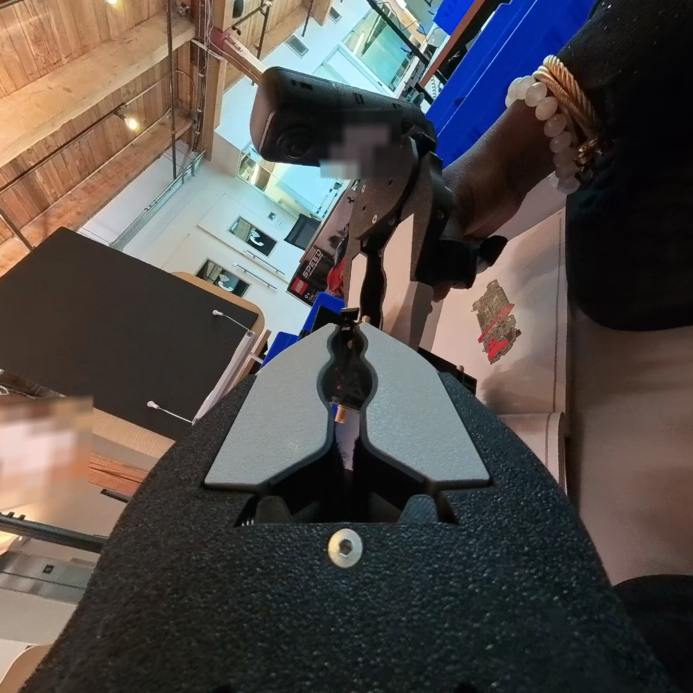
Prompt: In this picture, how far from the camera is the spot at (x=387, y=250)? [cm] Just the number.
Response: 17.6

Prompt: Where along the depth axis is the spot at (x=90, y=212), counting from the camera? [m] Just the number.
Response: 3.682

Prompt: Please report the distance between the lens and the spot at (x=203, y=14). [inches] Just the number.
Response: 134.6

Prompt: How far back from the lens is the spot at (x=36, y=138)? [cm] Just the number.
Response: 254.9

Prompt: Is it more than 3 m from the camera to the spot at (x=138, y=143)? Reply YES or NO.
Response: YES

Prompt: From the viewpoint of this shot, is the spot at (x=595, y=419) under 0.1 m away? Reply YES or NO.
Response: NO

